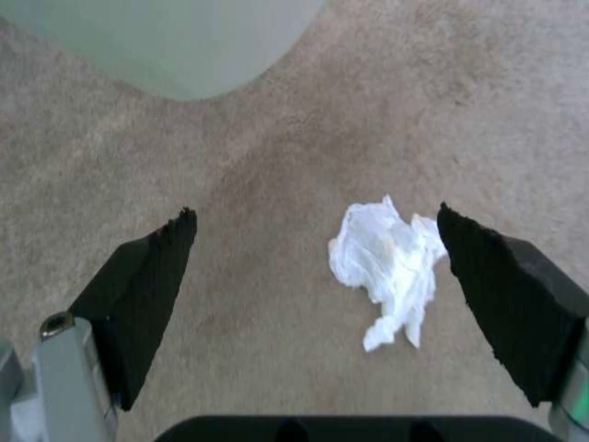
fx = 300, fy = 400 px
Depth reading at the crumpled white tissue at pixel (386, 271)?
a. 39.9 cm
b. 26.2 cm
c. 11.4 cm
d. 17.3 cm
b
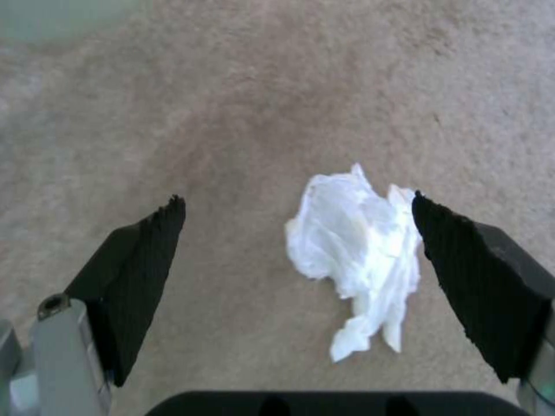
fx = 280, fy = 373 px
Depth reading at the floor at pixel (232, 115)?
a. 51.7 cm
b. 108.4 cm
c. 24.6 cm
c
